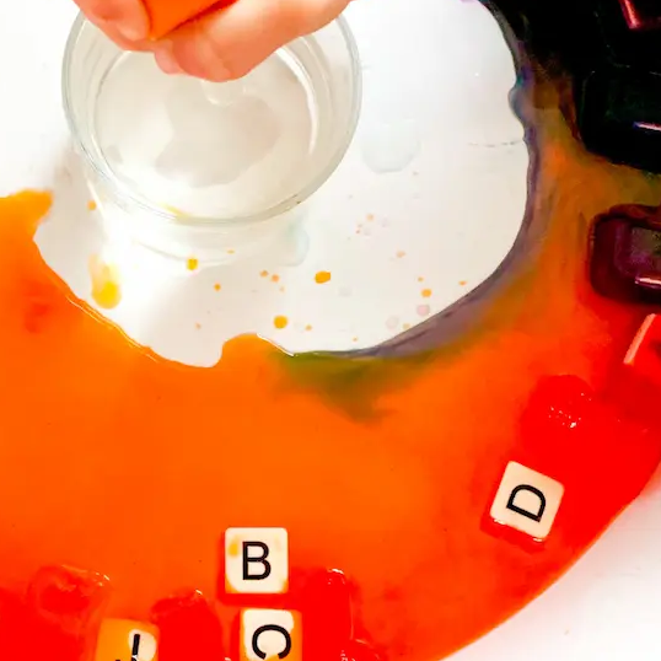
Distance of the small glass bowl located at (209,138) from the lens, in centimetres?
About 61.5 cm
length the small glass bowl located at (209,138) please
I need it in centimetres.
About 7.6 cm
